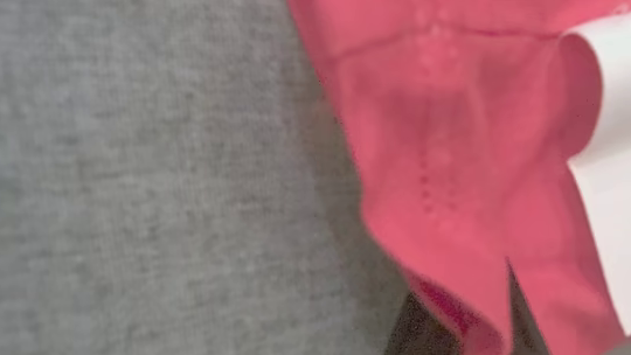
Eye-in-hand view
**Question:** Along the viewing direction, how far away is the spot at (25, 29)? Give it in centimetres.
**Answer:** About 7.9 cm from the camera.

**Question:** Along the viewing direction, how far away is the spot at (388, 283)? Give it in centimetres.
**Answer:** It's about 9.1 cm away.

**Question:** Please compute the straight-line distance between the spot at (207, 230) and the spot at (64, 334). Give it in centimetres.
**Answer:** My estimate is 2.1 cm.

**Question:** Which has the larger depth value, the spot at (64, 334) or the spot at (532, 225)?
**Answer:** The spot at (532, 225) is deeper.

